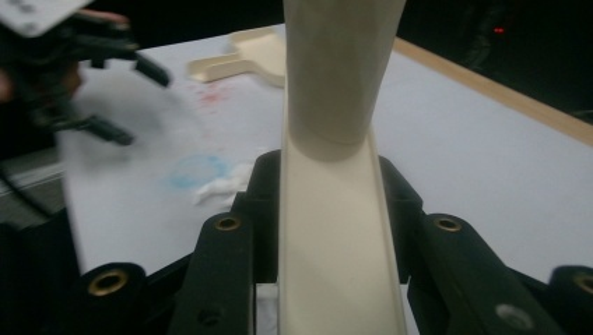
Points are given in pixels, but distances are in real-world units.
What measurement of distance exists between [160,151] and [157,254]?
0.392 feet

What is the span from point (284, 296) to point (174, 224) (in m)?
0.202

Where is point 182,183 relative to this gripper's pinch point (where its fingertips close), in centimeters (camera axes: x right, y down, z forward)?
(-11.2, 0.8, 16.4)

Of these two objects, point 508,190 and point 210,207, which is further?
point 508,190

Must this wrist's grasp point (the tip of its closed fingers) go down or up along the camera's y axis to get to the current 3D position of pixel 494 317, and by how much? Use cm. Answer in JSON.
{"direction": "down", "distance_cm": 1.7}

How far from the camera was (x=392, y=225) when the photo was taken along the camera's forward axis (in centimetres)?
8.0

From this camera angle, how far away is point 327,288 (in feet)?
0.225

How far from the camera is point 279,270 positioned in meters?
0.071

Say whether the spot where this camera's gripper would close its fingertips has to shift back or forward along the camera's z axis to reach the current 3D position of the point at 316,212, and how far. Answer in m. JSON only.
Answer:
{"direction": "back", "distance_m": 0.033}

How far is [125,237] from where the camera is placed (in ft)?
0.763

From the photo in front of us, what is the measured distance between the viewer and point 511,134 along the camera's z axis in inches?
14.10

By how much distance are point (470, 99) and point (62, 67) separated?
472 millimetres

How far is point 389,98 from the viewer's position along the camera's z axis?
1.319ft

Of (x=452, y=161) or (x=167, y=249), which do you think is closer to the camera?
(x=167, y=249)

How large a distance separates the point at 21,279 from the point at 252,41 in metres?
0.422

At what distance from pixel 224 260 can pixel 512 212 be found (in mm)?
298

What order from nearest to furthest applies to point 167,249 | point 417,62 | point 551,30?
1. point 167,249
2. point 417,62
3. point 551,30

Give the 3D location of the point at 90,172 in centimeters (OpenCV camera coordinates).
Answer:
(-19.1, 0.5, 28.1)

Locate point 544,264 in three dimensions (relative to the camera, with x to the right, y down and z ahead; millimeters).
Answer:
(194, 76, 235)

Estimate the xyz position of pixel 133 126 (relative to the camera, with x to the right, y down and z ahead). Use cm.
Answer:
(-17.8, -4.5, 33.2)

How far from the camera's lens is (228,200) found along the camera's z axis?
0.261 meters

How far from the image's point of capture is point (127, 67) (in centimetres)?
42.6

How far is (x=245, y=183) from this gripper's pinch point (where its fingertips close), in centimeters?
16.7

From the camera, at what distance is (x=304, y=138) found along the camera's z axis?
0.090m

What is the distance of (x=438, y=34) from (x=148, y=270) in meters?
1.656

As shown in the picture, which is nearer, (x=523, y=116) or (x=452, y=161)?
(x=452, y=161)

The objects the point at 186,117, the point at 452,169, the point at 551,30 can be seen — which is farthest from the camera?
the point at 551,30
